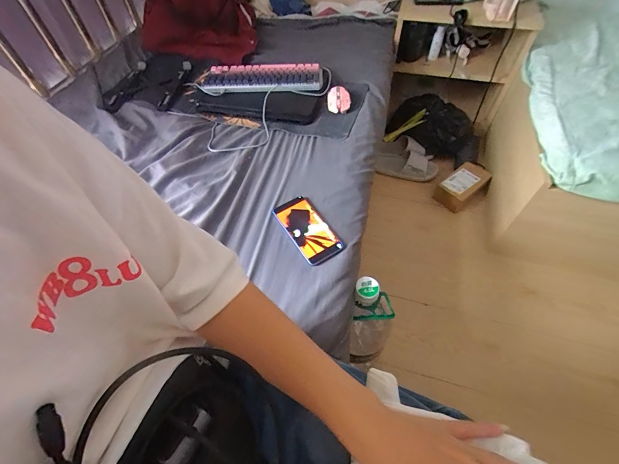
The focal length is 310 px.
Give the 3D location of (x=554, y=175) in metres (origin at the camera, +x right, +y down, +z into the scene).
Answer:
(0.598, -0.138, 0.754)

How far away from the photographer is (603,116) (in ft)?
2.64

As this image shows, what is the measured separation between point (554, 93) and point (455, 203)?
1.333 ft

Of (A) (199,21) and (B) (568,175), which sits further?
(A) (199,21)

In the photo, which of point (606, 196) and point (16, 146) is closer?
point (16, 146)

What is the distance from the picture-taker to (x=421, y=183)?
3.877 feet

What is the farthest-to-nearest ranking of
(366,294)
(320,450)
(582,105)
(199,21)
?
(199,21)
(582,105)
(366,294)
(320,450)

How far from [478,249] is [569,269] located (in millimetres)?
241

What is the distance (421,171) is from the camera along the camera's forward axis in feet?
3.90

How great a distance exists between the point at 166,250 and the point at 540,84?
1163 mm

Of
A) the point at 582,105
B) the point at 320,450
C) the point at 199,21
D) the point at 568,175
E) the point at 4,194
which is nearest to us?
the point at 4,194

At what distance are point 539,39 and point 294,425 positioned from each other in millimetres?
1295

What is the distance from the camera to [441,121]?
1.17 m

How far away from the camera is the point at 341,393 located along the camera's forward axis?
27.0cm

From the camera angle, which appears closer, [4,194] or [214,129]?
[4,194]

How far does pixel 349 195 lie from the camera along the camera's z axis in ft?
2.28

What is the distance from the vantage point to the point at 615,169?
68.0 cm

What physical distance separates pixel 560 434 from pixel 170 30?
1.62 m

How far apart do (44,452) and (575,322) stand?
44.73 inches

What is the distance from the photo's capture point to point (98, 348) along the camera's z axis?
0.24m

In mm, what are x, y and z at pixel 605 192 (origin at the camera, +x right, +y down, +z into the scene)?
(694, -92, 724)

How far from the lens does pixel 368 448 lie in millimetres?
249

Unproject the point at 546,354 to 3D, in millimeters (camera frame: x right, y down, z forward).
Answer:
(638, 330, 832)
